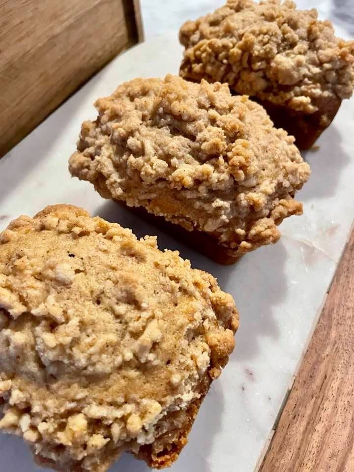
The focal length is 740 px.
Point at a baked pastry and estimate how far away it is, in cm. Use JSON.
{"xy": [193, 162], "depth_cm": 30.8}
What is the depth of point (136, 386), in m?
0.263
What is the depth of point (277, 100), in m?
0.352
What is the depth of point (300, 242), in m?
0.355
